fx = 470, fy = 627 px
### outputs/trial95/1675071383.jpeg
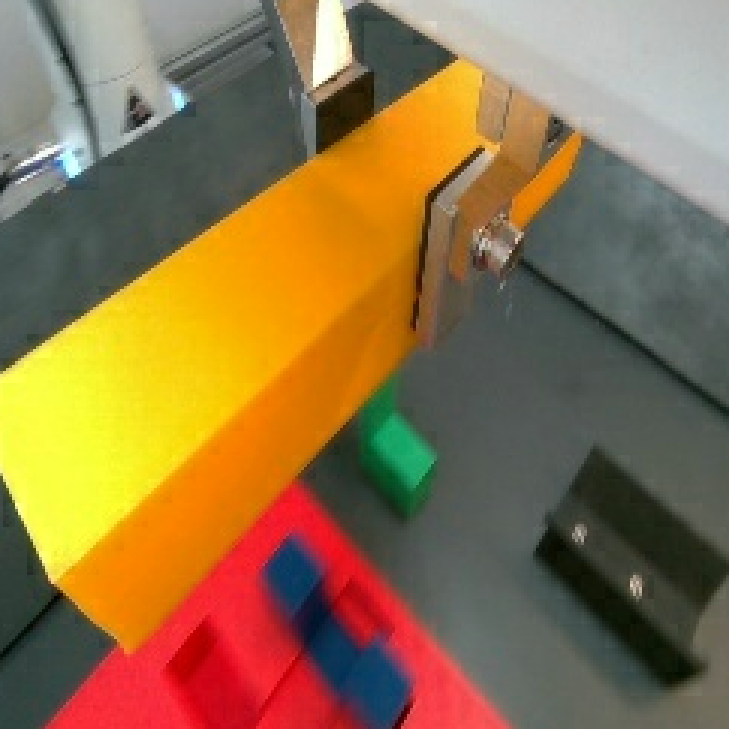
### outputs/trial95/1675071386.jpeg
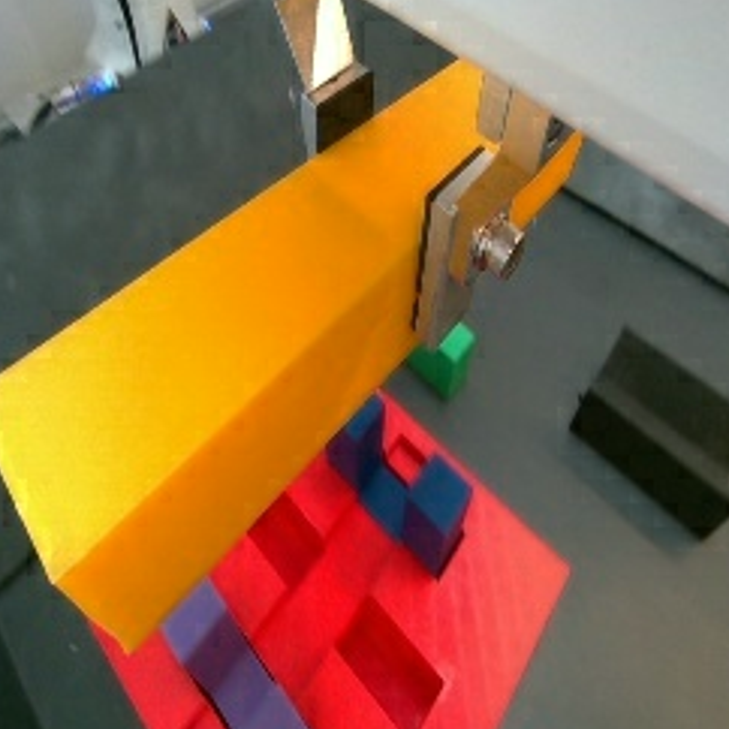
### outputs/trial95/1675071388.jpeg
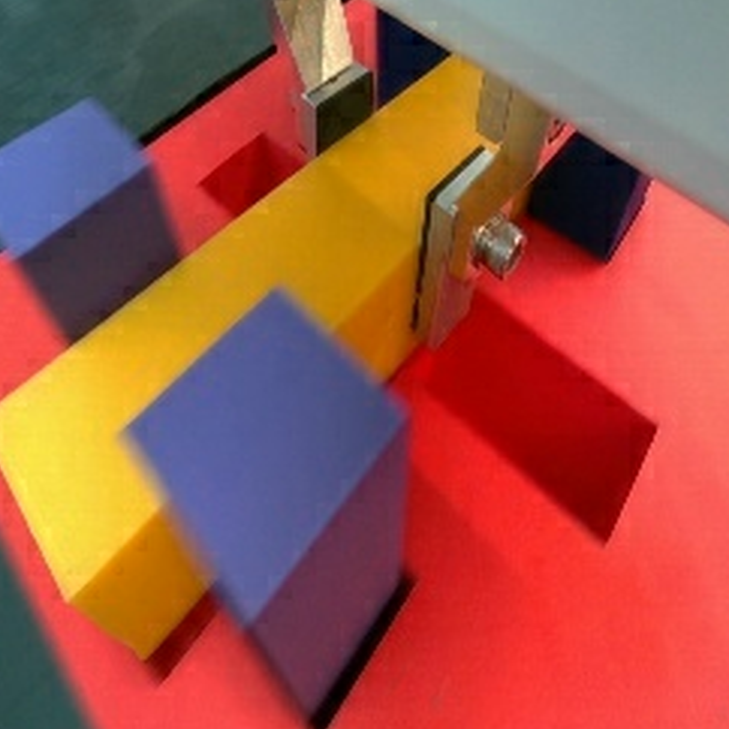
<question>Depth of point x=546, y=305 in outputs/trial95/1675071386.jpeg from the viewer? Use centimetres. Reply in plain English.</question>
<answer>The depth is 49.9 cm.</answer>
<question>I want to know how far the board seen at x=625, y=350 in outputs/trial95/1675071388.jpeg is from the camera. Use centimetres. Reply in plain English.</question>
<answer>Looks like 14.0 cm.</answer>
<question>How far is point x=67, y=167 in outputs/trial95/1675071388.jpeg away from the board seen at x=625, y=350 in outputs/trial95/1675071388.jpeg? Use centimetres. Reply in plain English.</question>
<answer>Estimated: 14.9 cm.</answer>
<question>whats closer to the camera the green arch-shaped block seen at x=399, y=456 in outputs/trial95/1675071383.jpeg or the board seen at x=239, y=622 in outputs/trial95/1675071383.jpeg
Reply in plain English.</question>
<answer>The closer one is the board.</answer>
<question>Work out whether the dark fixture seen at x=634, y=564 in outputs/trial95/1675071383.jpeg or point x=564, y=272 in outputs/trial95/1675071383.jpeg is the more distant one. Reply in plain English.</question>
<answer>It's point x=564, y=272 in outputs/trial95/1675071383.jpeg.</answer>
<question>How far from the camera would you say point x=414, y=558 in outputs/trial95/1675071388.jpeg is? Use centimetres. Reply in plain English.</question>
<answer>Approximately 11.4 cm.</answer>
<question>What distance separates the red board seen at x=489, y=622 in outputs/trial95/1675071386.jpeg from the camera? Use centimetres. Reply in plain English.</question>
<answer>It's 30.1 cm away.</answer>
